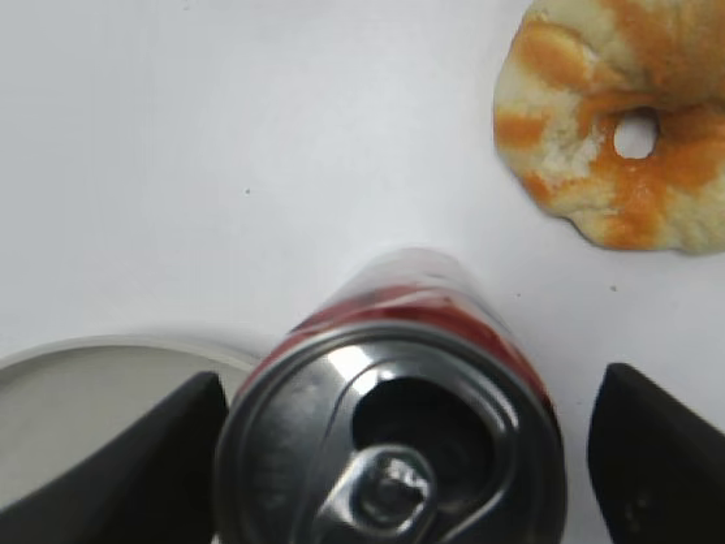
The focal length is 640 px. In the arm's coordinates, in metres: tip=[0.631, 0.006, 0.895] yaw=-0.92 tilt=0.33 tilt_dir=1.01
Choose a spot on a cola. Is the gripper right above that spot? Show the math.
Cola: at (391, 480)
Spot straight below the gripper: (413, 422)
Offset right in the image: about 0.000 m
Offset up in the image: about 0.004 m
Image right, in the arm's axes = (cos(yaw), sin(yaw)) = (cos(-0.92), sin(-0.92)) = (0.606, -0.796)
Image up, in the arm's axes = (-sin(yaw), cos(yaw)) = (0.796, 0.606)
Move = offset right * image right + offset up * image up = 0.000 * (0.606, -0.796) + 0.004 * (0.796, 0.606) = (0.003, 0.002) m
Goal = tip + move = (0.631, 0.006) + (0.003, 0.002) = (0.634, 0.008) m
Length of the move = sqrt(0.003^2 + 0.002^2) = 0.004 m
Lined up (within 0.02 m)? 0.004 < 0.02, so yes
